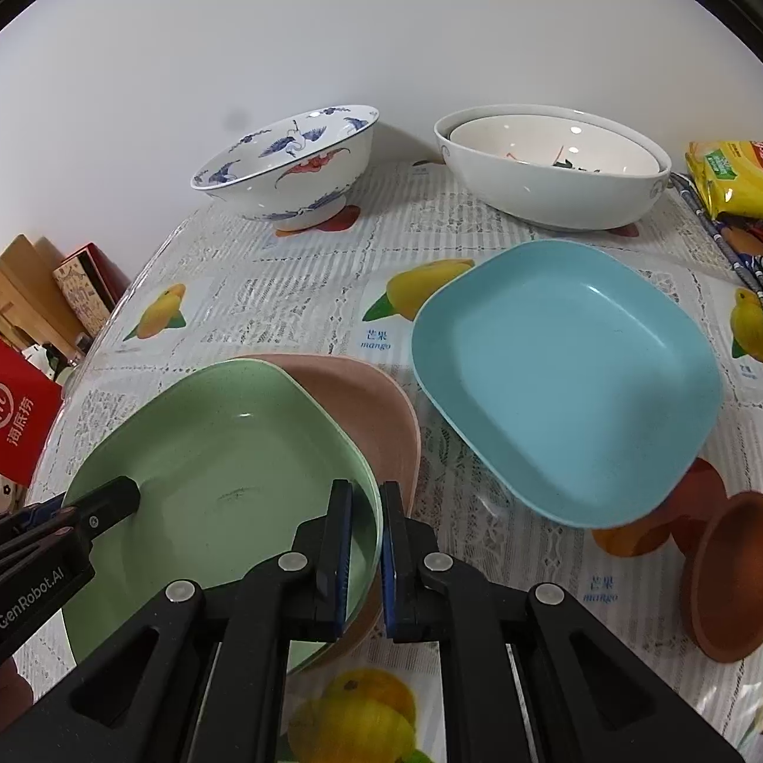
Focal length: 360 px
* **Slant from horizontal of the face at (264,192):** 68°
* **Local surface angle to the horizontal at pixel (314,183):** 68°
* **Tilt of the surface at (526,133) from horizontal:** 56°
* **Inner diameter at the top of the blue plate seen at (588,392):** 14.2cm
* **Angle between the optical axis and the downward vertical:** 36°
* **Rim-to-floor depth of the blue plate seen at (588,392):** 2.3cm
